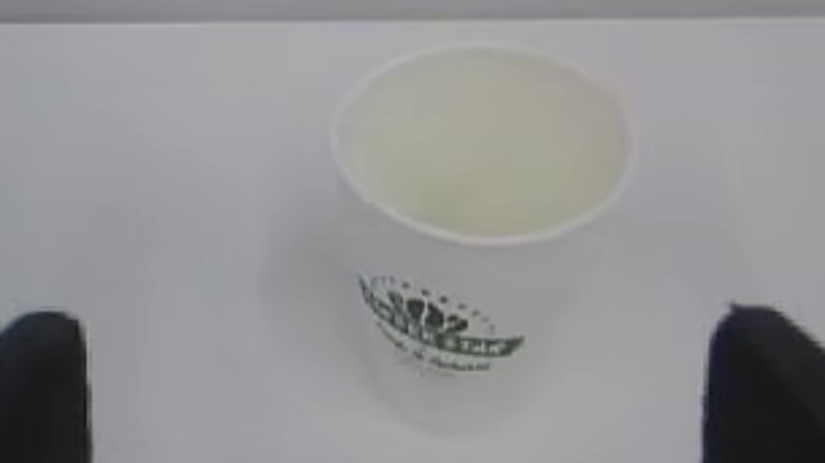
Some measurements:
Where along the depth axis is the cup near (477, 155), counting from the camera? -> About 44.8cm
